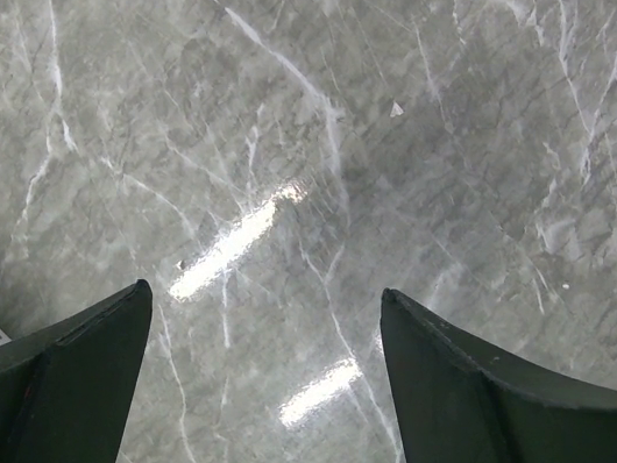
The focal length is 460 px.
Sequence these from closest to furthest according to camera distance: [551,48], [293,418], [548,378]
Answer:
[548,378]
[551,48]
[293,418]

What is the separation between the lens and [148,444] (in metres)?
0.330

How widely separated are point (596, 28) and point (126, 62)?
11.72 inches

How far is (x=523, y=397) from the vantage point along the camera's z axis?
6.7 centimetres

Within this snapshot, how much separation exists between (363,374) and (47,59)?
0.309 m

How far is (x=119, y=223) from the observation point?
314 millimetres

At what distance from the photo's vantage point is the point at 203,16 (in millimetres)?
297

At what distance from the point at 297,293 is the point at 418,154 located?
0.122 metres

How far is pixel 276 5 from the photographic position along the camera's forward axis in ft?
0.966

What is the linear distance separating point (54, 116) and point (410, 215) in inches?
10.01

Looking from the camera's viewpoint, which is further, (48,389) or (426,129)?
(426,129)

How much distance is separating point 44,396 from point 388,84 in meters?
0.268

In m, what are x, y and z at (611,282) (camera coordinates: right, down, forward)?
(0.195, 0.033, 0.301)

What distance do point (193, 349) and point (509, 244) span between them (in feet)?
0.742

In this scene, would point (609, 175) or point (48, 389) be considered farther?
point (609, 175)

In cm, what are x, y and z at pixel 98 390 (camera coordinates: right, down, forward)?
(-5.0, 3.8, 10.5)

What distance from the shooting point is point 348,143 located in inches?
11.84

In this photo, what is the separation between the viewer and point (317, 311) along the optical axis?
0.313m

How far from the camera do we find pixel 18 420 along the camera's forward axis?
73mm

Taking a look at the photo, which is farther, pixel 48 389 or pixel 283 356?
pixel 283 356

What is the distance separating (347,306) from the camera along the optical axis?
0.311 meters

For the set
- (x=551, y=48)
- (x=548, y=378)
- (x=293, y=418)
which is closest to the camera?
(x=548, y=378)

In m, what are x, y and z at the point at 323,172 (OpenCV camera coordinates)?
(0.009, -0.039, 0.303)
